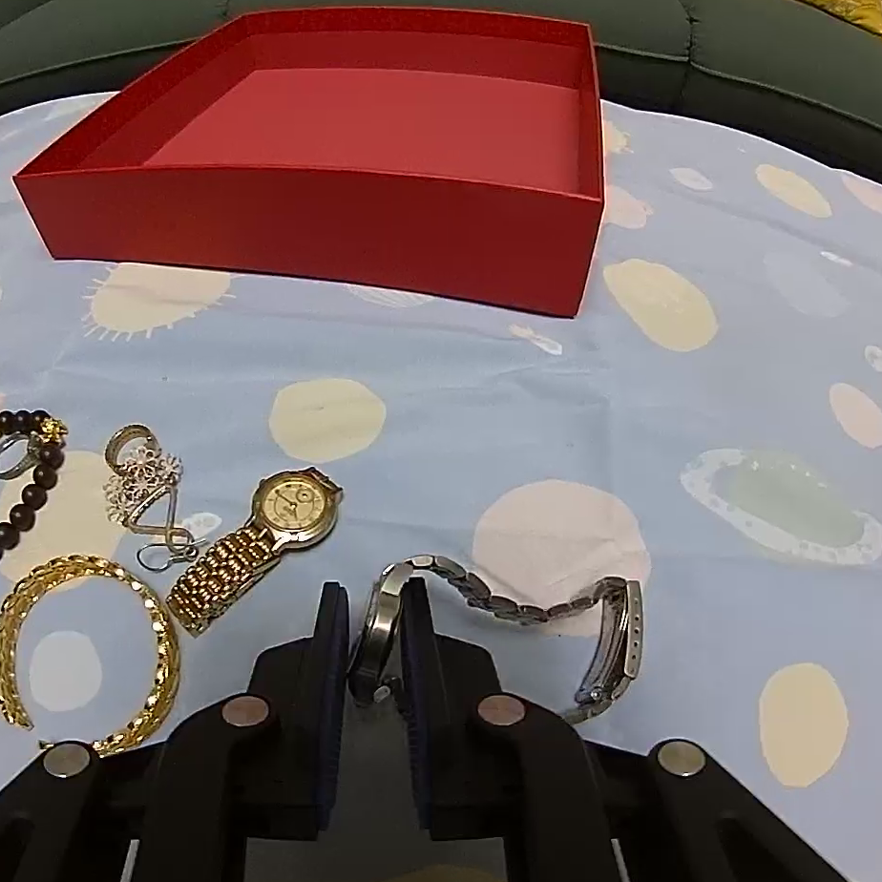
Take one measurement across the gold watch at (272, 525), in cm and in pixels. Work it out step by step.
Real size ≈ 5.5 cm
Endpoints: (169, 605), (330, 481)
Size in the image = √((330 - 169)² + (605 - 481)²) = 203 px
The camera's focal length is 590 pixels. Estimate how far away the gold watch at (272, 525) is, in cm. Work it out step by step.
Distance = focal length · real size / size in the image = 590 · 5.5 / 203 = 16.0 cm
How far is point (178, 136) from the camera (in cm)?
31.0
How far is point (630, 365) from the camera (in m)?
0.182
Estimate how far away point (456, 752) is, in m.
0.073
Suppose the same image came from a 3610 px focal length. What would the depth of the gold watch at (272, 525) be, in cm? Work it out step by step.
Distance = focal length · real size / size in the image = 3610 · 5.5 / 203 = 97.8 cm
